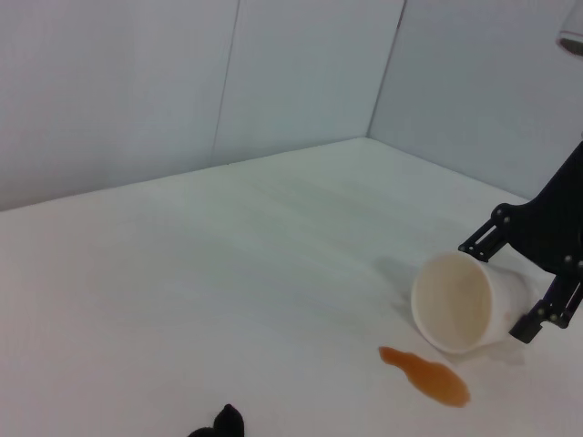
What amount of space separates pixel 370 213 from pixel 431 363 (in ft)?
0.847

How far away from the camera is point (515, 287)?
0.391 metres

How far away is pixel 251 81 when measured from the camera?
0.641 m

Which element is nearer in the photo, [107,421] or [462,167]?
[107,421]

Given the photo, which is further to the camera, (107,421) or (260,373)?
(260,373)

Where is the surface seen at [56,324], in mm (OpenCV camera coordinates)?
(-133, 60, 326)

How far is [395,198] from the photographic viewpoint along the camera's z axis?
69.4 centimetres

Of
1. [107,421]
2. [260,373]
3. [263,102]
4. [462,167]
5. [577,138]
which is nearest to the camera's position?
[107,421]

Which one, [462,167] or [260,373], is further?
[462,167]

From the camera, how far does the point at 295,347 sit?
0.365 m

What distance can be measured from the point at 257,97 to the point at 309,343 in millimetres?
372

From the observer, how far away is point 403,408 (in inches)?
13.35

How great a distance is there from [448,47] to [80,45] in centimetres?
57.0

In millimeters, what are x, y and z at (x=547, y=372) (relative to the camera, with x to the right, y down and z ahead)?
(195, 114, 418)

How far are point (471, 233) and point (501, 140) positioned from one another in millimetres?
237

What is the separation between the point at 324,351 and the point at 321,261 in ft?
0.414

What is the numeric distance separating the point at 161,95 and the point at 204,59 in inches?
2.44

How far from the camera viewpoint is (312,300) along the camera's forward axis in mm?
423

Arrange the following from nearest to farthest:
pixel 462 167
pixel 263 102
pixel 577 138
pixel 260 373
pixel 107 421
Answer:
pixel 107 421, pixel 260 373, pixel 263 102, pixel 577 138, pixel 462 167

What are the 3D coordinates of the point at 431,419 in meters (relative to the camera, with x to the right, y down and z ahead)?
(0.088, 0.120, 0.337)

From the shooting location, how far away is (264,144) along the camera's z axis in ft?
2.342

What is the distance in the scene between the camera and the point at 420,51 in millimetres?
858

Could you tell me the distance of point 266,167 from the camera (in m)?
0.674
